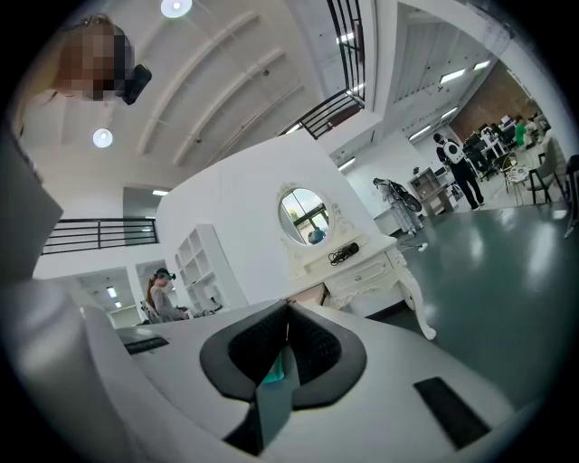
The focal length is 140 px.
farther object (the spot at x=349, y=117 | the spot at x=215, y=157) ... the spot at x=215, y=157
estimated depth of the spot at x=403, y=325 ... 0.76 metres
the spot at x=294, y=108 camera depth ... 4.15 metres
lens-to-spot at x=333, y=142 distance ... 2.49 metres
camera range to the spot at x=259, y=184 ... 1.40 metres
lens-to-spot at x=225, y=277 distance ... 1.52 metres
